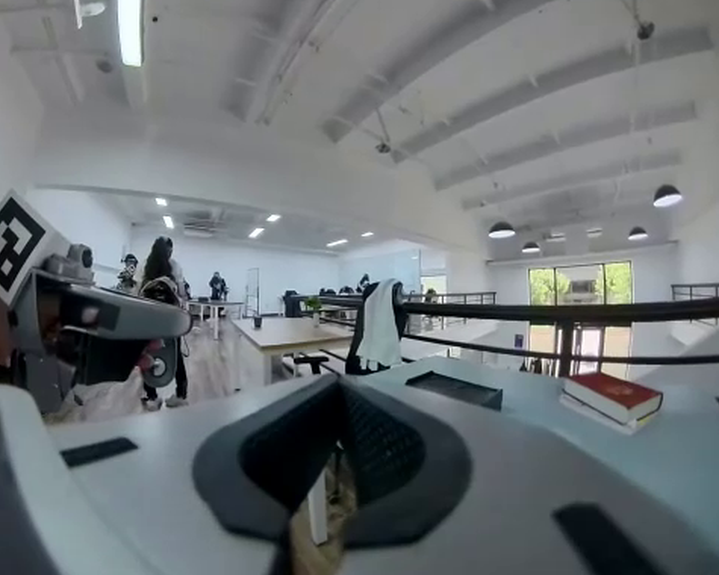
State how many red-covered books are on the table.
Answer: One red book
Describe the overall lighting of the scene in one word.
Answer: Bright
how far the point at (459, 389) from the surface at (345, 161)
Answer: roughly 13.1 feet
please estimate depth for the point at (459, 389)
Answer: roughly 2.0 feet
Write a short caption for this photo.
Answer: Gripper's view of a bright white workspace
